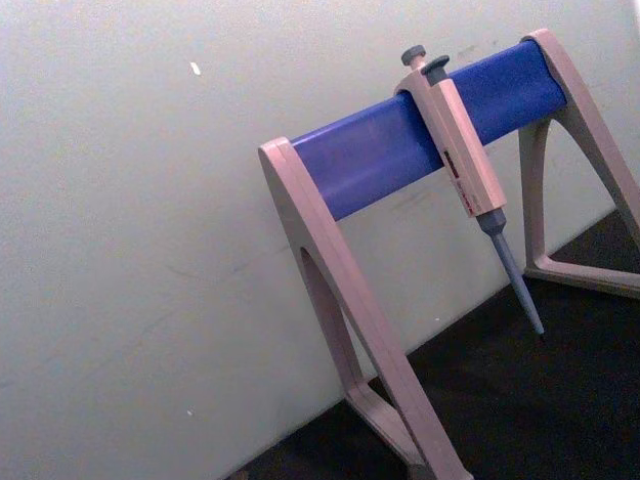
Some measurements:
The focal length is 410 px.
Operator: When you look at this photo, can you tell me which of the two, point 538,411 or point 221,443, is positioned farther away from the camera that took it?
Robot: point 221,443
Operator: Range to point 121,361 (millimeters)? Roughly is fine.
Robot: 369 mm
Operator: Estimate how far from the lens point 223,302 is. Answer in millimeters. Roughly is fine.
Robot: 385 mm
Operator: Point 195,167 vs point 442,308: is the first one nearer the camera? True or false?
Robot: true
